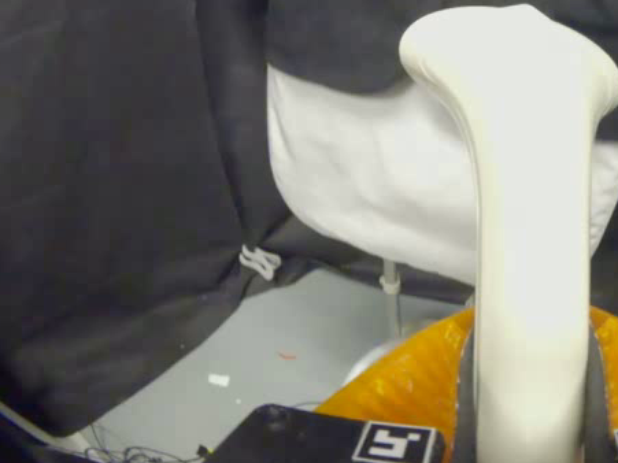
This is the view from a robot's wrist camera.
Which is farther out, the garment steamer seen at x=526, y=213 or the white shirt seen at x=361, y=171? the white shirt
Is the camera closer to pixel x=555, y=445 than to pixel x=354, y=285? yep
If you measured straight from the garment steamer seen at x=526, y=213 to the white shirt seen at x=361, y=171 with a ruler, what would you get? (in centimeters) 26.6 centimetres
